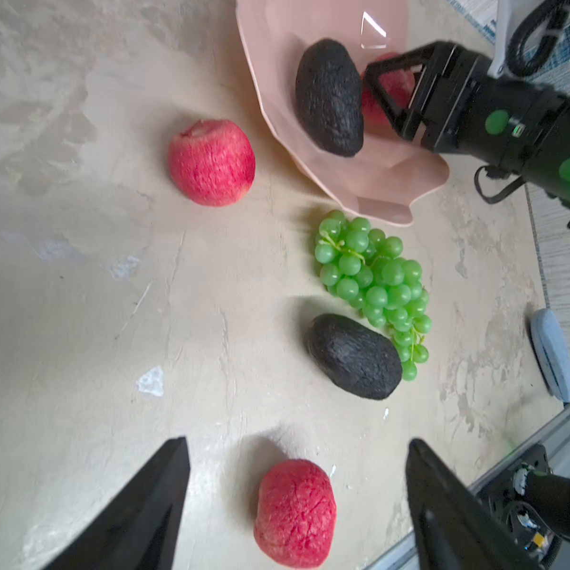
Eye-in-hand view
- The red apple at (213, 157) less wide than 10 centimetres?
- Yes.
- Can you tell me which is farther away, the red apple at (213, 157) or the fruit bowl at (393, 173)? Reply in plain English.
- I'd go with the fruit bowl.
